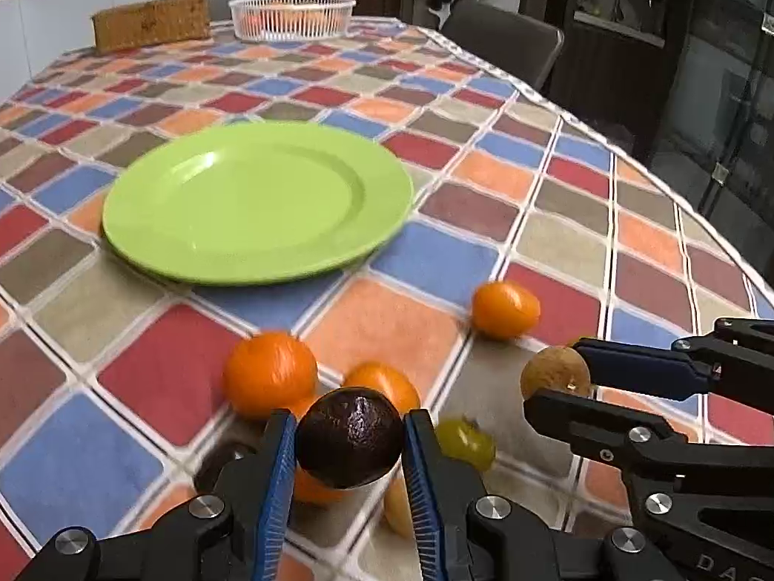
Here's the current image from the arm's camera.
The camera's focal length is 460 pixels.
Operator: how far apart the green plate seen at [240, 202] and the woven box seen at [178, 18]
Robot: Roughly 74 cm.
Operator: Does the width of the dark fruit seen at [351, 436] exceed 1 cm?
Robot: Yes.
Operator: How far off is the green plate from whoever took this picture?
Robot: Roughly 31 cm.
